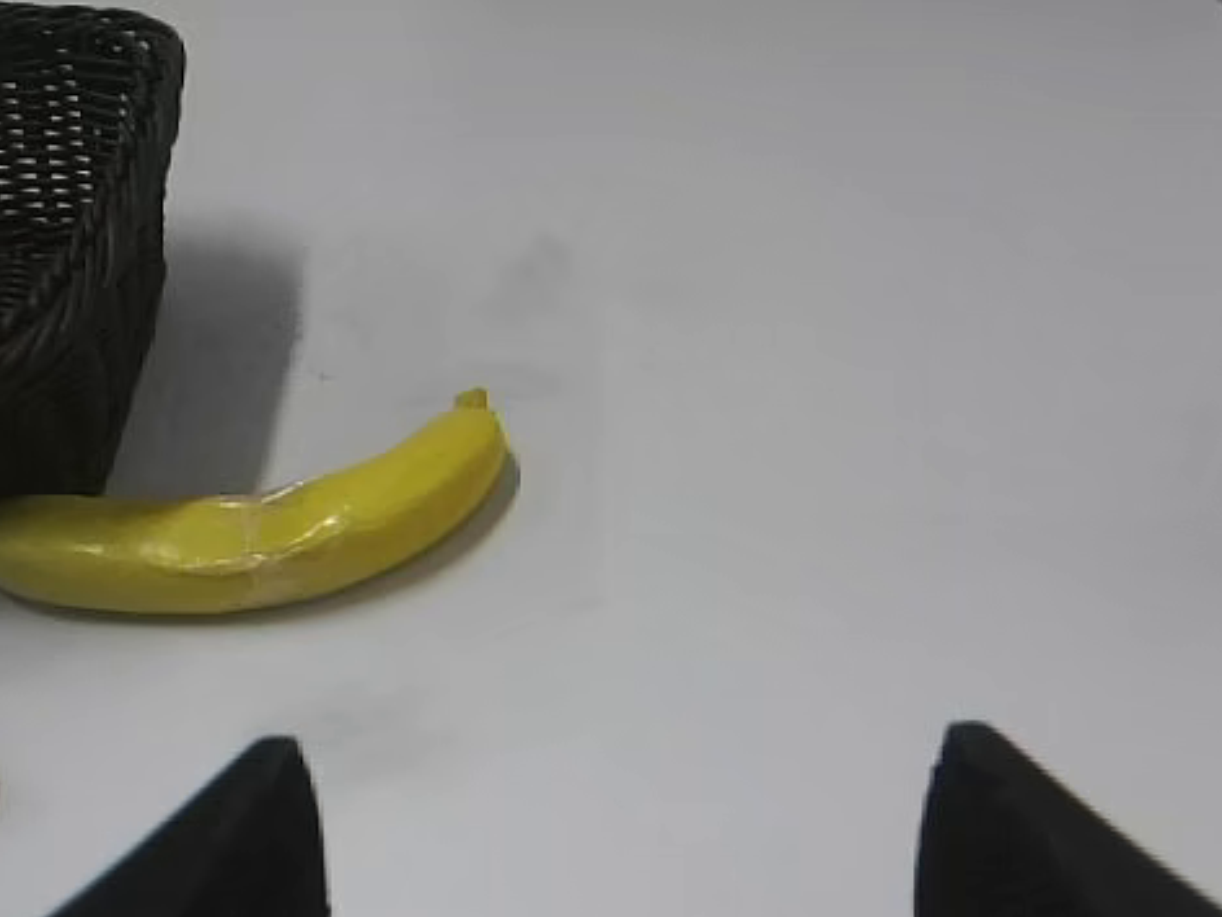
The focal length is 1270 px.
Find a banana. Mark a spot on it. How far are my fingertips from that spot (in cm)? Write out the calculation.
Where the fingertips would meet: pixel (627, 838), depth: about 12.1 cm
Banana: pixel (247, 529), depth: about 40.0 cm
Ahead = object depth - fingertip depth = 40.0 - 12.1 = 27.9 cm
Right of the fingertips: about -12.2 cm
Down from the fingertips: about -3.9 cm
Distance = sqrt(ahead^2 + right^2 + down^2) = sqrt(27.9^2 + (-12.2)^2 + (-3.9)^2) = 30.7 cm
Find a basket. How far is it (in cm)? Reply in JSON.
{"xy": [11, 358], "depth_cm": 35.8}
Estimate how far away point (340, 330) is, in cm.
49.8
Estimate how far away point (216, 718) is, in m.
0.39
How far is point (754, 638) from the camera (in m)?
0.41
